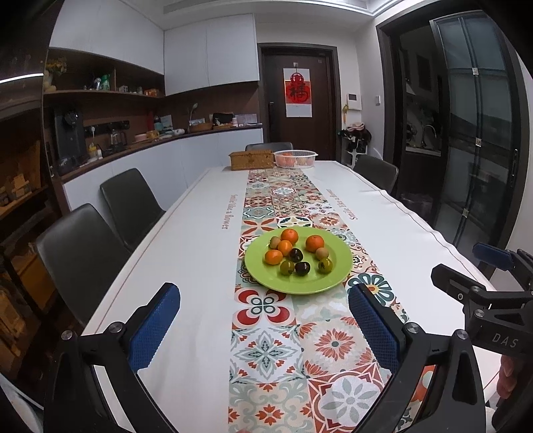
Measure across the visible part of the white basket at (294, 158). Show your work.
Real size ≈ 24.1 cm
Edges: (274, 159), (314, 159)
Size in pixels = 314 - 274 = 40 px
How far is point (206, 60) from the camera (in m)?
1.549
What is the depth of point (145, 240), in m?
0.536
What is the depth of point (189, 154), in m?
2.027
